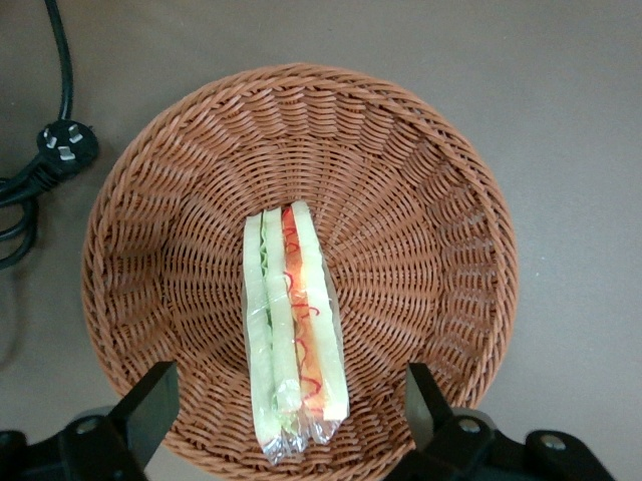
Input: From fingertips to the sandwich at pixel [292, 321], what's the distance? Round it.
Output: Around 6 cm.
